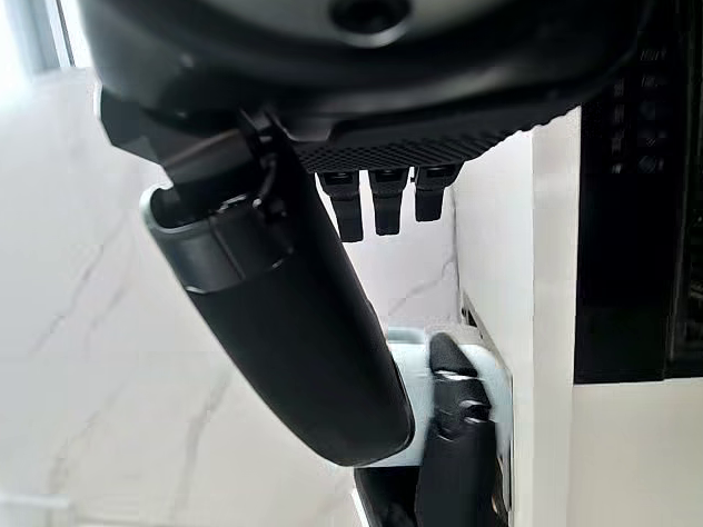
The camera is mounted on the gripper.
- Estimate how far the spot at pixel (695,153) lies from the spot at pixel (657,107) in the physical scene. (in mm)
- 58 millimeters
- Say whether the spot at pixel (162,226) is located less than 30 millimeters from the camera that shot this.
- No
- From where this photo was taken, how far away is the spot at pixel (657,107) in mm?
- 314 millimeters
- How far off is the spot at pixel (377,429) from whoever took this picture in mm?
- 95 millimeters
